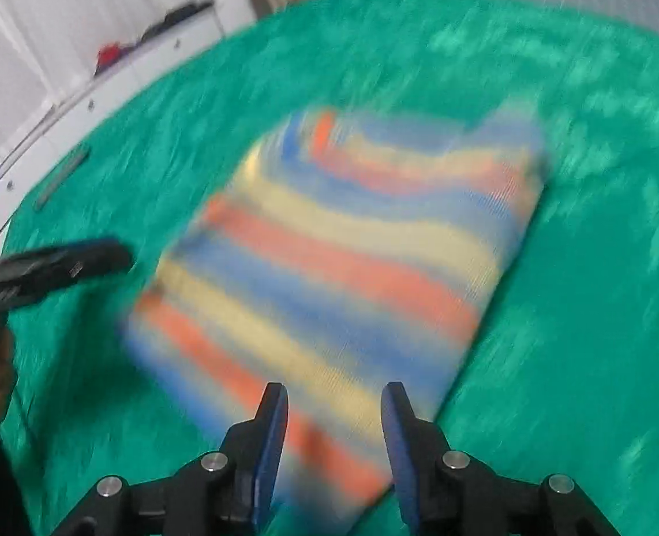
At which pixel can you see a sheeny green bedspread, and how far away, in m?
(616,252), 0.155 m

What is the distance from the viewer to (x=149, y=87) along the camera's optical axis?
71.4 centimetres

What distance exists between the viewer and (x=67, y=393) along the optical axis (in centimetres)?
20.7

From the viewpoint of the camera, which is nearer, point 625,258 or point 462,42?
point 625,258

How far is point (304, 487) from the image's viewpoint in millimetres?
124

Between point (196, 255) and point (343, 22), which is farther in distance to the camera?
point (343, 22)

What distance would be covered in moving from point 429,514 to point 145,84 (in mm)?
2112

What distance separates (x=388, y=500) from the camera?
0.387ft

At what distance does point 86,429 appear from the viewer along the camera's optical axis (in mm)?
183

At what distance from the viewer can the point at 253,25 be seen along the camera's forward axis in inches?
32.60

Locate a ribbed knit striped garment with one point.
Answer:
(349, 264)

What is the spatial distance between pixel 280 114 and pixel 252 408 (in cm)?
30.7

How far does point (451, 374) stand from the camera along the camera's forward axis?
0.137 meters

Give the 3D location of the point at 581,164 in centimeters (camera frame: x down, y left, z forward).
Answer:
(-8.1, -18.2, 20.4)

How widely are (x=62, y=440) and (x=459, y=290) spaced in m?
0.281

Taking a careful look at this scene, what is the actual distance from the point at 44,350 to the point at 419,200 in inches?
13.42

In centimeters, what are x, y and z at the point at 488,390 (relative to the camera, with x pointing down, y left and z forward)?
(5.2, -6.9, 13.7)

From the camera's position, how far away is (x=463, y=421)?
0.433 ft

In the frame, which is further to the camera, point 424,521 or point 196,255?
point 196,255
